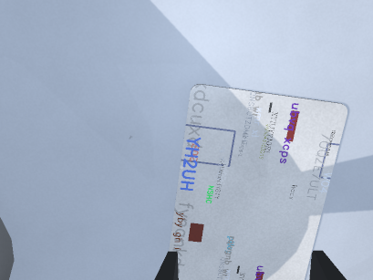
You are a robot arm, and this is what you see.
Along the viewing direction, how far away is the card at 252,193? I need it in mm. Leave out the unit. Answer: 140
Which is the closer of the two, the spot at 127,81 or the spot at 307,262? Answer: spot at 127,81
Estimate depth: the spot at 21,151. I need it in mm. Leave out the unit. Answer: 138
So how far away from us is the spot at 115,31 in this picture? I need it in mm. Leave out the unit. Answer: 123
